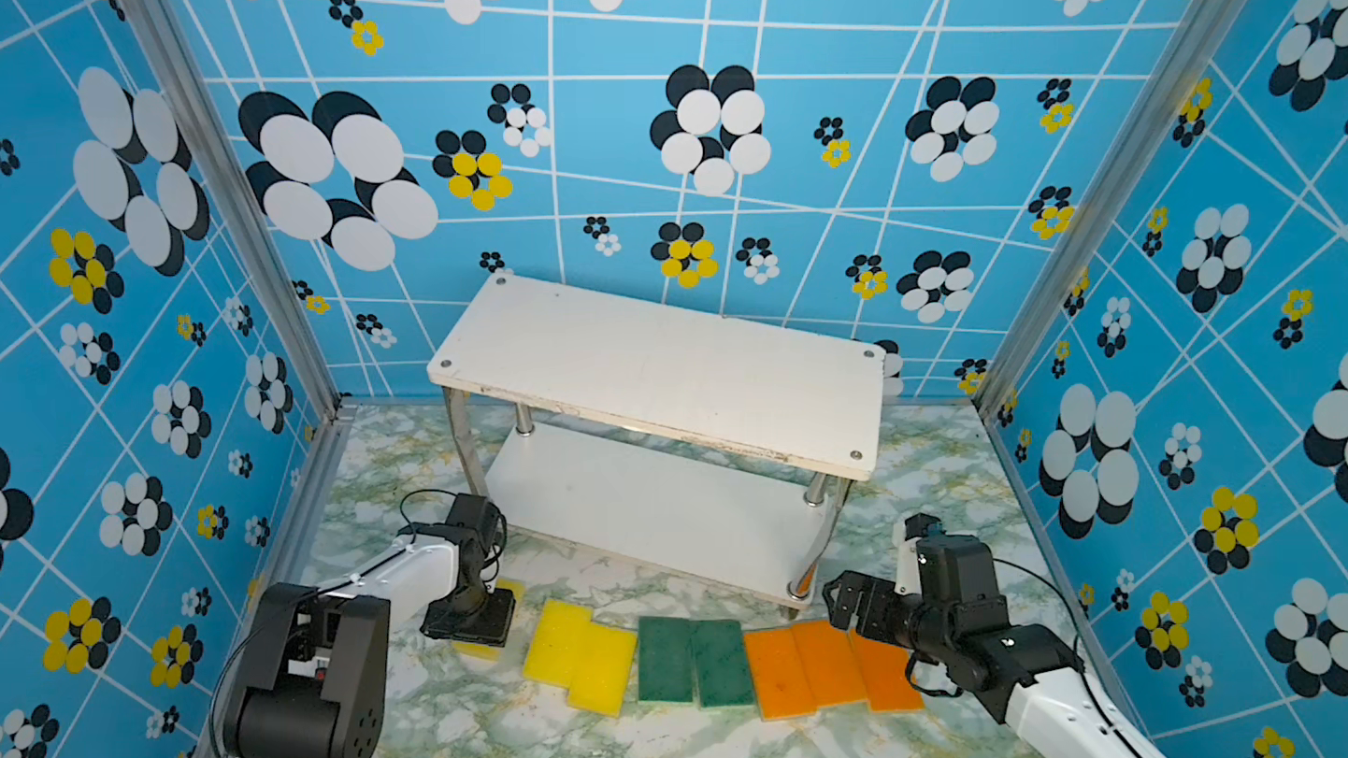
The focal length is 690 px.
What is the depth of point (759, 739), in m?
0.861
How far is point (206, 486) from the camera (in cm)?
91.1
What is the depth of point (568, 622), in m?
0.950
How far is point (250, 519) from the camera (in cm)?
103.5
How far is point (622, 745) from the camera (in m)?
0.856
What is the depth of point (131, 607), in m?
0.787
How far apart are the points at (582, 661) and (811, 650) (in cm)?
30.4
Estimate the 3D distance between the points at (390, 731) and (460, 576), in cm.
30.4
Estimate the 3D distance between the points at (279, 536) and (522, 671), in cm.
49.6
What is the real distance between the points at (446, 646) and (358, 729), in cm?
46.8
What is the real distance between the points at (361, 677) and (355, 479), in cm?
70.1
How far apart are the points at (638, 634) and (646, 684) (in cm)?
6.8
